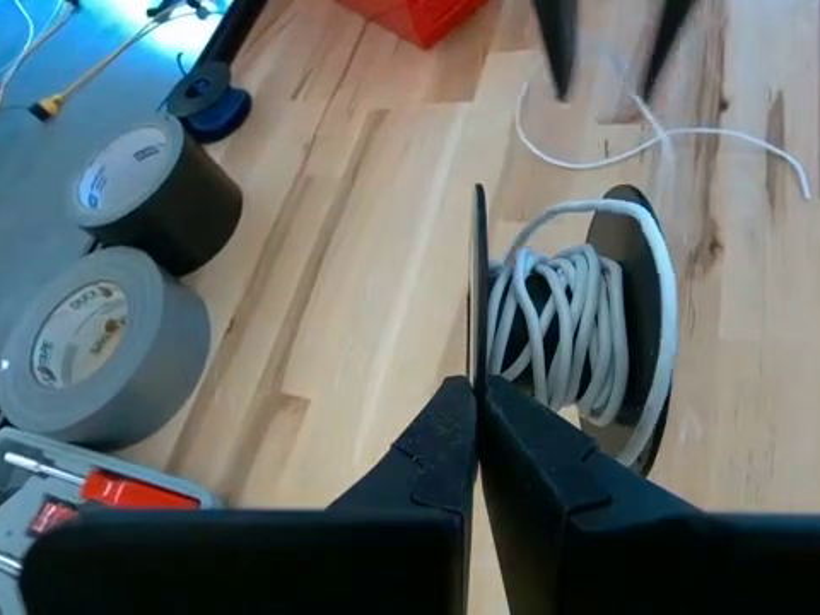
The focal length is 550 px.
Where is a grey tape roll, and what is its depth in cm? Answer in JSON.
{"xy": [101, 369], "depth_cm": 35.0}
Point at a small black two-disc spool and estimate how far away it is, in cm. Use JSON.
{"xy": [636, 255], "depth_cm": 12.9}
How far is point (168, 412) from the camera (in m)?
0.373
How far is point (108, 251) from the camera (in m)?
0.398
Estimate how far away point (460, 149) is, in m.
0.406
